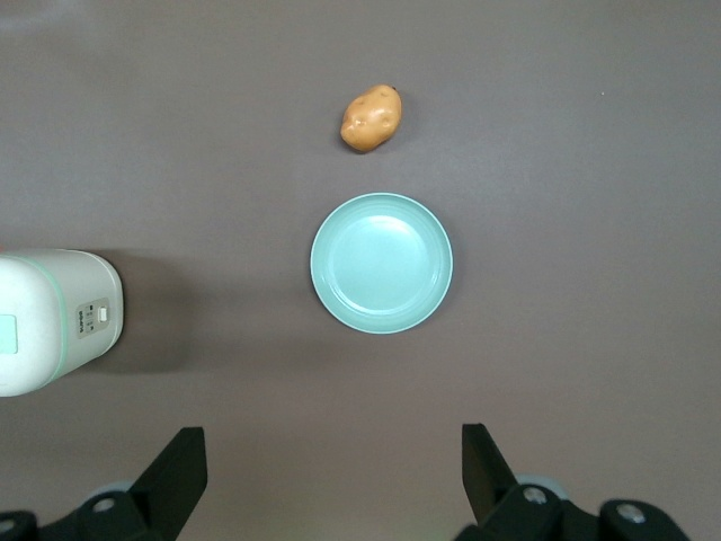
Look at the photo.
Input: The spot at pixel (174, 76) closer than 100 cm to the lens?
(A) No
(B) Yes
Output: B
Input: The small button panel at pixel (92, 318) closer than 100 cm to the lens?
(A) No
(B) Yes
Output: B
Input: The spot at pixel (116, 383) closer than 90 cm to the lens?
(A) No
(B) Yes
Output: B
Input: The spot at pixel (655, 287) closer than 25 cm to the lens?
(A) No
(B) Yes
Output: A
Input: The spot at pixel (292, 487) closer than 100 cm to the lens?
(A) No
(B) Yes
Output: B
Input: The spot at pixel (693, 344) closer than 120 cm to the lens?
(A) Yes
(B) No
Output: A
